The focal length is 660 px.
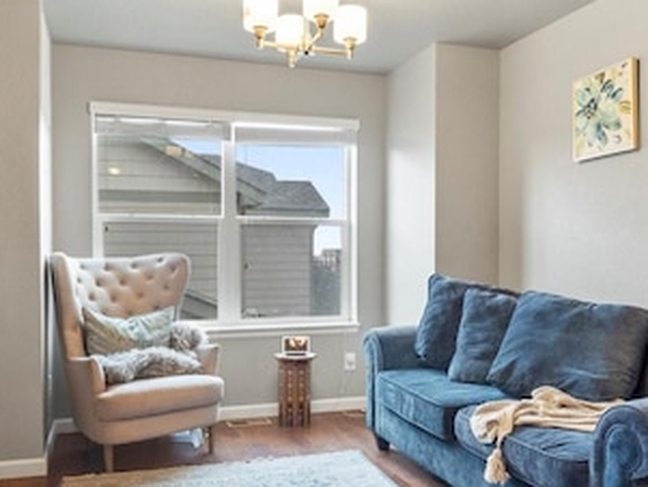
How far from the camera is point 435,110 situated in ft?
14.2

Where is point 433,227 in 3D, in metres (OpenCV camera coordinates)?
(0.72, -0.10, 4.30)

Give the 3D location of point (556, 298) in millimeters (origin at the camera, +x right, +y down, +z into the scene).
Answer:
(1180, 283, 3312)

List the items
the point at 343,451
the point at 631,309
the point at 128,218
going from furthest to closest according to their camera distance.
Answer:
1. the point at 128,218
2. the point at 343,451
3. the point at 631,309

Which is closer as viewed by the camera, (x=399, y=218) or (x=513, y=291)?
(x=513, y=291)

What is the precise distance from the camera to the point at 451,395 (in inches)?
122

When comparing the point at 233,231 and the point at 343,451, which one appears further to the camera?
the point at 233,231

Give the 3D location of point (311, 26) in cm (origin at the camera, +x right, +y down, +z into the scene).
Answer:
(-7, -126, 397)

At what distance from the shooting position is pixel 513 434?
2491mm

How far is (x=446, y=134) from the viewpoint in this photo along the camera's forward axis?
14.2ft

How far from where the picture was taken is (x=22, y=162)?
3.53 metres

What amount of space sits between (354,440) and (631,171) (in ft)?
7.30

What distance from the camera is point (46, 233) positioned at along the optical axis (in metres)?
3.95

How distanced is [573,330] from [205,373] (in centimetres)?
206

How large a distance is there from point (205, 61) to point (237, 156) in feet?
2.23

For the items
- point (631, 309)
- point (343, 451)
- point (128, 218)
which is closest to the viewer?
point (631, 309)

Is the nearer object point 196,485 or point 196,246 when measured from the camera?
point 196,485

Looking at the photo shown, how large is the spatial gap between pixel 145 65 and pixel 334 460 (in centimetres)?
287

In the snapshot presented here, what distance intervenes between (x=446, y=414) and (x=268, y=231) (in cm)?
232

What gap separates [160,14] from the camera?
385cm

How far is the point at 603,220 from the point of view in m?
3.44

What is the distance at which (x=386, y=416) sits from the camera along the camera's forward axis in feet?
12.2

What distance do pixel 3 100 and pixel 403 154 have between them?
8.37ft
